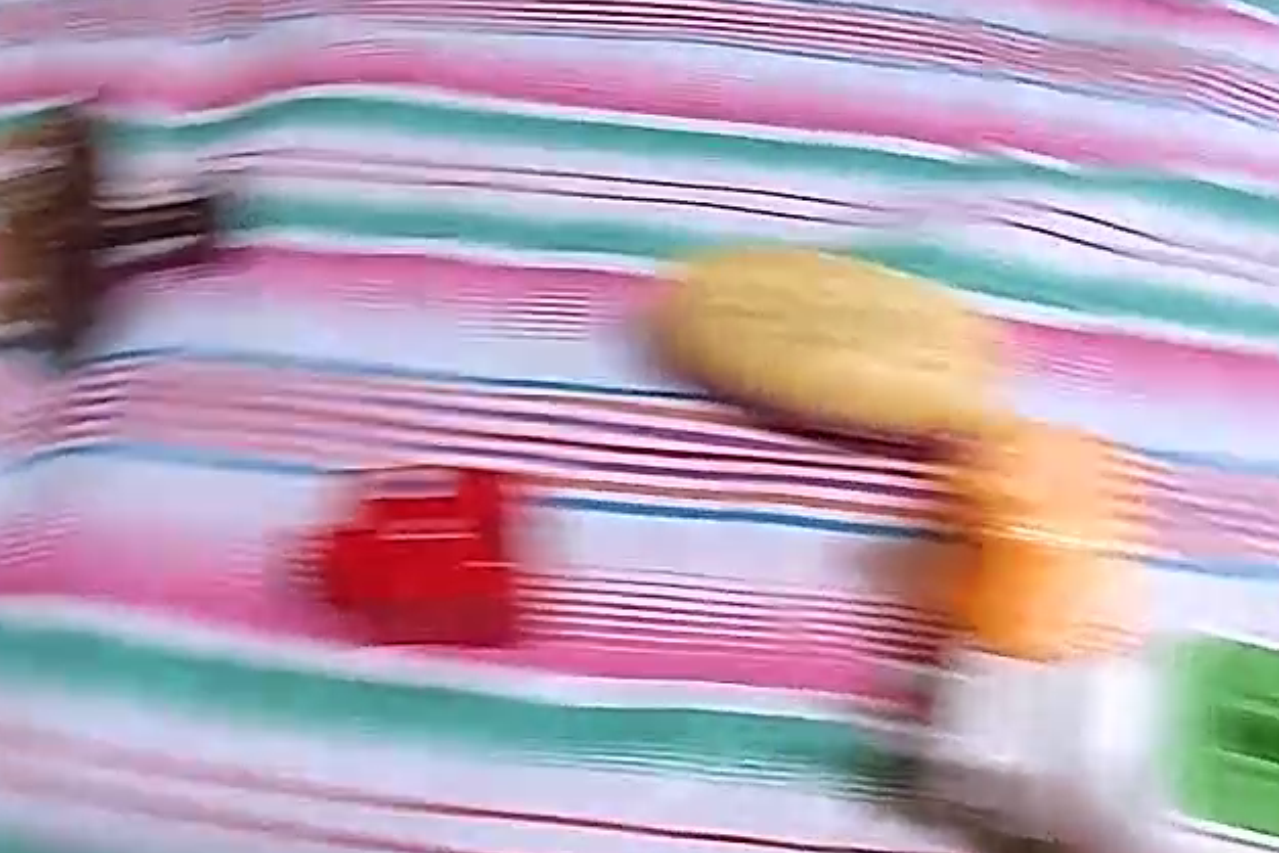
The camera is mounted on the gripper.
[request] if the fingers only open to 0.9 in, is the red block @ (428,559) too wide for them? Return JSON.
[reply] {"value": true}
[request] Please say which way the red block @ (428,559) must be moved horizontally for it to be centred in this photo. Return JSON.
[reply] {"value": "right"}
